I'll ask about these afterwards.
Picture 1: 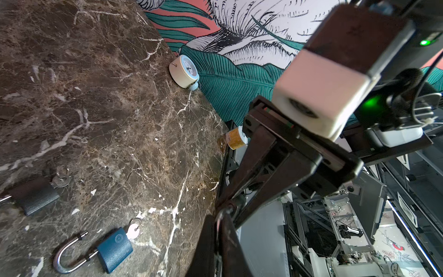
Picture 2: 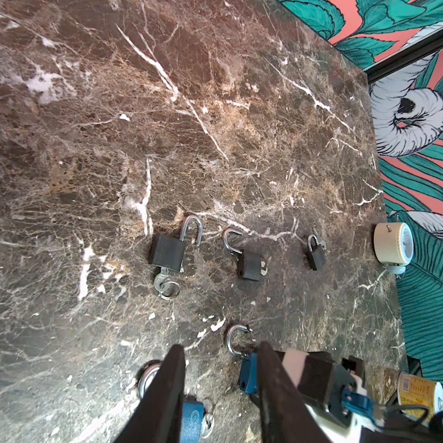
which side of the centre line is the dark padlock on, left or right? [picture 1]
Left.
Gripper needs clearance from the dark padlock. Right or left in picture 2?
Left.
